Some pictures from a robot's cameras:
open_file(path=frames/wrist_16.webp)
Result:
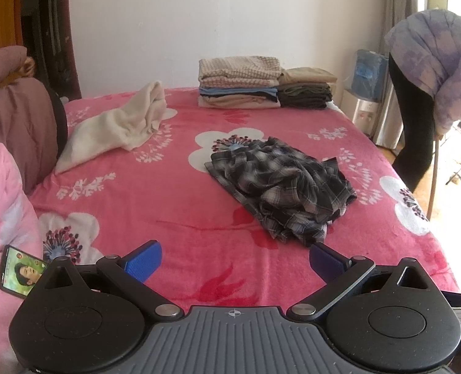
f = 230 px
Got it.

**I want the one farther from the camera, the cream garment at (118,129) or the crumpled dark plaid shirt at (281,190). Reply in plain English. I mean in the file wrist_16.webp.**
the cream garment

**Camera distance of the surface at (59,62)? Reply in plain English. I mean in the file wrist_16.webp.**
Roughly 62.5 inches.

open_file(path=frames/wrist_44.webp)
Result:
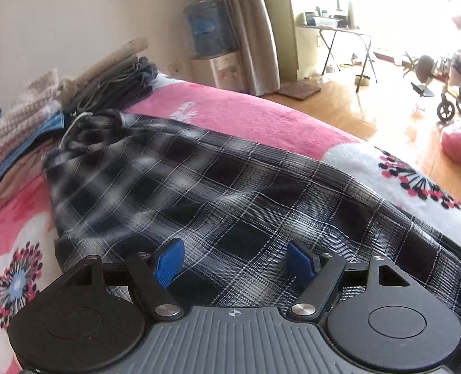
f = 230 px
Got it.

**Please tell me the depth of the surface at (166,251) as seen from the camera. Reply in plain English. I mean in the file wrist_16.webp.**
That's 16.1 inches.

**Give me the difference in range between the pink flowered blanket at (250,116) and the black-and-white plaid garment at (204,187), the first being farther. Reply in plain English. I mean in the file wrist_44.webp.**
Depth difference is 3.6 inches.

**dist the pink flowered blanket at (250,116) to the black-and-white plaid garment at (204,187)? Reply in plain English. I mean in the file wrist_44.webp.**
approx 5.6 inches

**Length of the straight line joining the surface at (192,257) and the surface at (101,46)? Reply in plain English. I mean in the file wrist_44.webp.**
It comes to 57.0 inches.

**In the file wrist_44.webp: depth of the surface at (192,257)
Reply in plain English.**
About 6.4 inches from the camera.

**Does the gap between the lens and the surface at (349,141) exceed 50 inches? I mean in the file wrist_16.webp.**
No.

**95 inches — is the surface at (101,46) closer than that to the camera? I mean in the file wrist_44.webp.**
Yes.

